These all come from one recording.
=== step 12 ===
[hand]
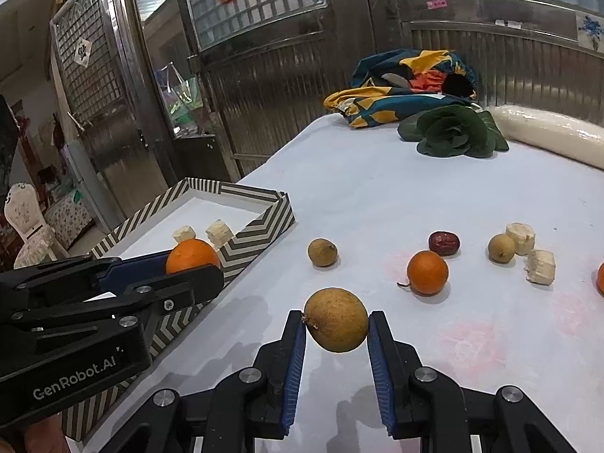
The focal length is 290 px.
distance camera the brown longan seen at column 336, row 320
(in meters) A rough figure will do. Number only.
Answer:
0.11
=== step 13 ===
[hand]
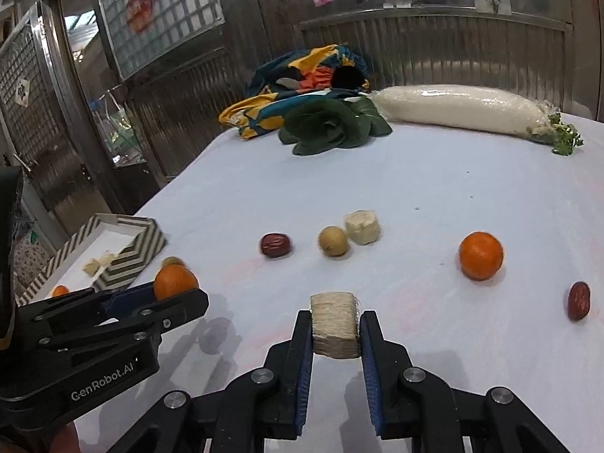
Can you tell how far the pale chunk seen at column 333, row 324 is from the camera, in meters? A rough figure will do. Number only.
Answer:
0.11
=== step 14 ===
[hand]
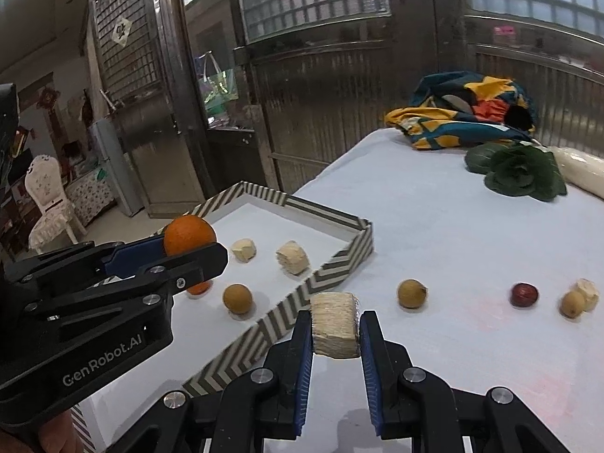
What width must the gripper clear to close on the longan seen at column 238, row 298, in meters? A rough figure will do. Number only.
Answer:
0.03
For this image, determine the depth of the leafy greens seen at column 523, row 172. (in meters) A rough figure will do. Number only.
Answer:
0.36
